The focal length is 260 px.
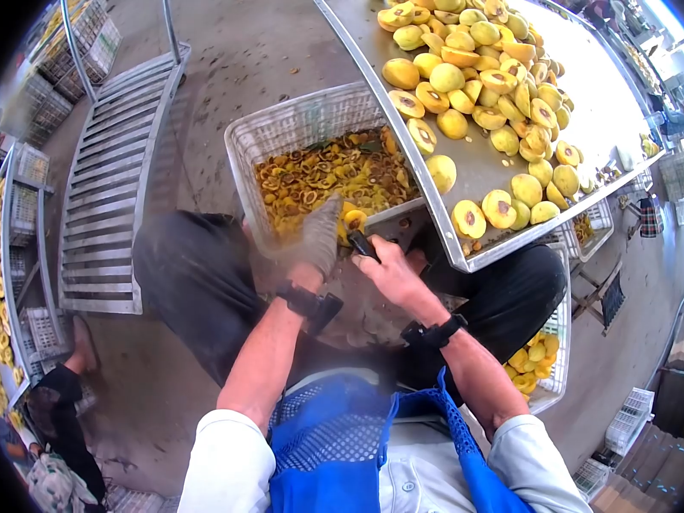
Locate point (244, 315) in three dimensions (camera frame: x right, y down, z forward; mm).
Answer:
(-143, 85, 358)

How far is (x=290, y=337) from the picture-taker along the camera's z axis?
35.2 centimetres

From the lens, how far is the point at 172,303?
29.2 cm

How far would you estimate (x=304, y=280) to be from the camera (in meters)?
0.376

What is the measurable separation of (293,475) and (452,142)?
56.2cm

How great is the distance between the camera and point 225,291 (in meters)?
0.336

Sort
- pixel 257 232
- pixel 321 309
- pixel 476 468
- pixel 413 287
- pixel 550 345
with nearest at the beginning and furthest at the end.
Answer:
1. pixel 476 468
2. pixel 413 287
3. pixel 321 309
4. pixel 257 232
5. pixel 550 345

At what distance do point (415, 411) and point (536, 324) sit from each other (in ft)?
0.847

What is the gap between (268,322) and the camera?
1.136ft

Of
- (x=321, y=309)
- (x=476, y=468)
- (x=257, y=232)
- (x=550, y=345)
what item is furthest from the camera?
(x=550, y=345)

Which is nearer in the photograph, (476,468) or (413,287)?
(476,468)

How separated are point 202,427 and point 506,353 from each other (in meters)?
0.503

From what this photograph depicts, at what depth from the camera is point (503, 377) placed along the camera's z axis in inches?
11.75

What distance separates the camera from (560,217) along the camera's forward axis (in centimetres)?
39.0

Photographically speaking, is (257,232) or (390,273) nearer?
(390,273)

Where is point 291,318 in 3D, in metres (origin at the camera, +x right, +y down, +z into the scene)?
(-0.072, 0.087, 0.357)

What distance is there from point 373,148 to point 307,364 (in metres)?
0.696

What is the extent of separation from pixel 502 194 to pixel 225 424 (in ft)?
1.788

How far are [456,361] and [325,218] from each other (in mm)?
293

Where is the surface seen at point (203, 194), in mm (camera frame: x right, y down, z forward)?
(-477, -213, 798)

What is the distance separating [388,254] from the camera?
0.387 m

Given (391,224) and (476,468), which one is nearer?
(476,468)

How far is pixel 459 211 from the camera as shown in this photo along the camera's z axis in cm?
38.8
